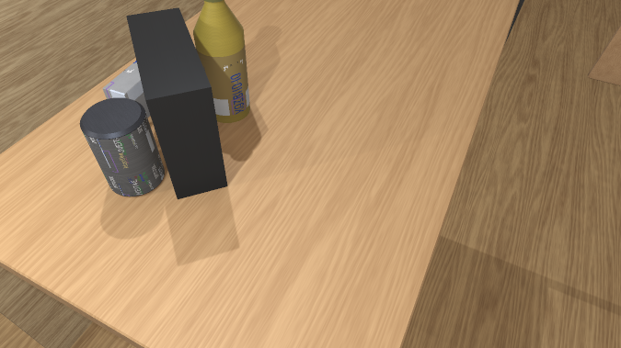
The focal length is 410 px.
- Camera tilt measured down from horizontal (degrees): 47
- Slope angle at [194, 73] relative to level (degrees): 0
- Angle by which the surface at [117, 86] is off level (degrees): 1
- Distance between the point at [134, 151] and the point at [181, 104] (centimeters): 9.8
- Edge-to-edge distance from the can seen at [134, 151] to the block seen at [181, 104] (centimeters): 0.7
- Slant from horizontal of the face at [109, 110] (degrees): 0
